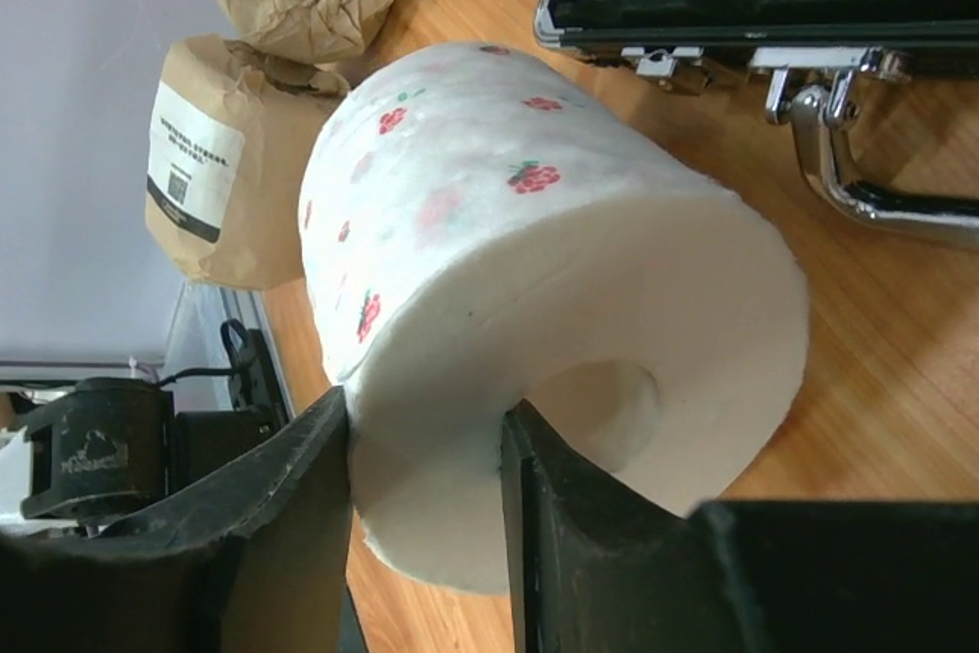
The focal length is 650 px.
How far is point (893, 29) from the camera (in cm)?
12.8
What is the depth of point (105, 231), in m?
0.644
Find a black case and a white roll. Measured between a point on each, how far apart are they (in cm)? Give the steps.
Black case: pixel (906, 22), depth ≈ 12.7 cm
White roll: pixel (536, 264), depth ≈ 11.3 cm
Gap in the image plane ≈ 8.9 cm
Depth gap = 12.7 − 11.3 = 1.4 cm
Distance = √(gap in the image plane² + depth gap²) = √(8.9² + 1.4²) = 9.0 cm
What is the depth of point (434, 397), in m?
0.123
